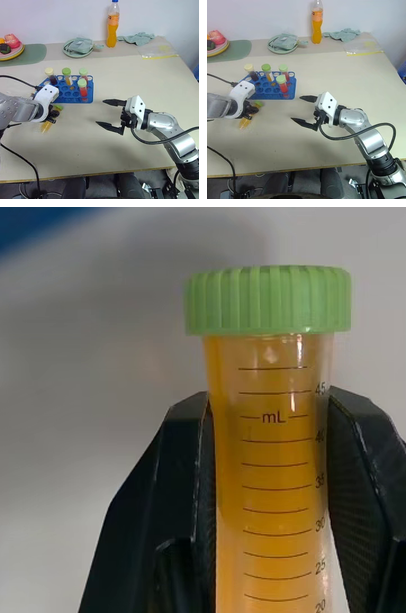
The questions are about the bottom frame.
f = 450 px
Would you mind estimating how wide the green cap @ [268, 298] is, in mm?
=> Measured across, the green cap @ [268, 298] comes to 12mm.
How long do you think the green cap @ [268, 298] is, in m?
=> At its longest, the green cap @ [268, 298] measures roughly 0.033m.
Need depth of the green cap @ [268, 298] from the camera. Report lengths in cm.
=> The distance between the lens and the green cap @ [268, 298] is 7.9cm.
